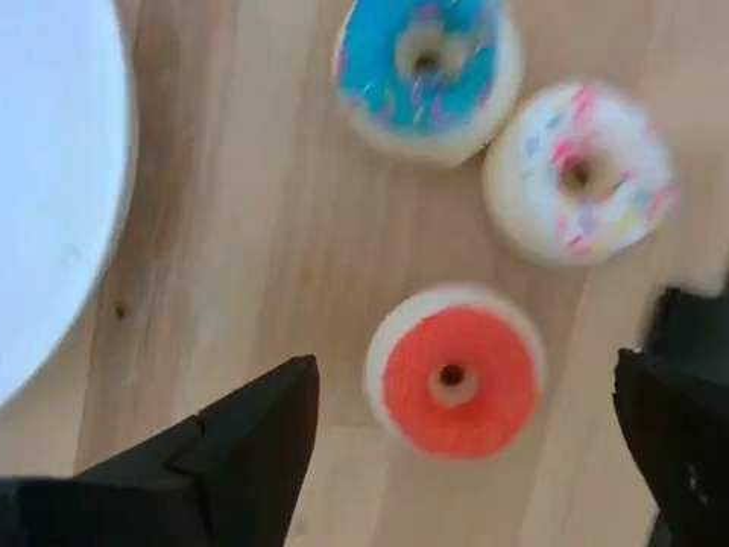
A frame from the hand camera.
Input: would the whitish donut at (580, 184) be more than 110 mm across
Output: No
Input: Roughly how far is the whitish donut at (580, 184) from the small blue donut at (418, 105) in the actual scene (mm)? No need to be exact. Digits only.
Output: 50
